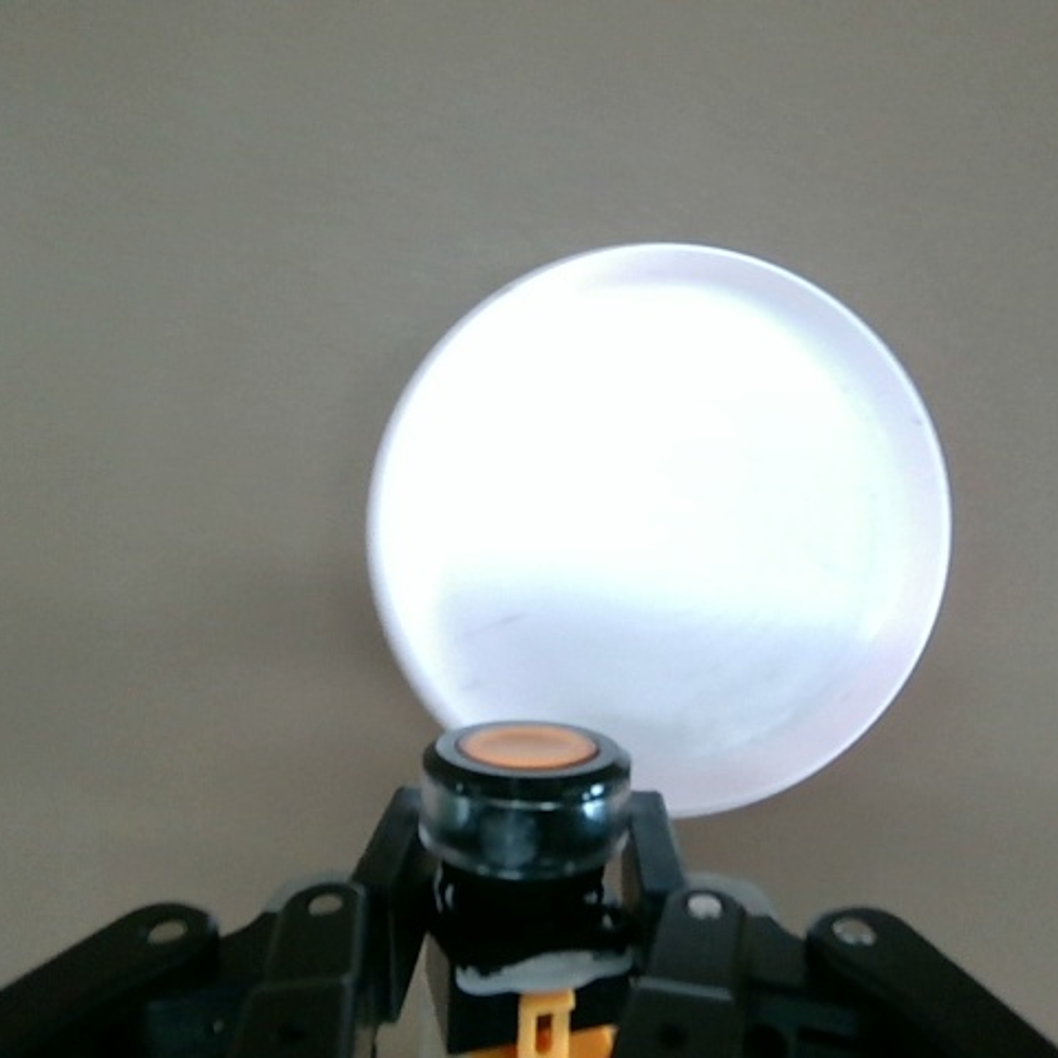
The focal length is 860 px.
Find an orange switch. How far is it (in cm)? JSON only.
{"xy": [525, 796], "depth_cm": 12.3}
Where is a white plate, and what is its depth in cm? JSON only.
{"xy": [660, 519], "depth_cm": 29.1}
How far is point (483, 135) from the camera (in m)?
0.28
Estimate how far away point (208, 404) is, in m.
0.29
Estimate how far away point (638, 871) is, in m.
0.12
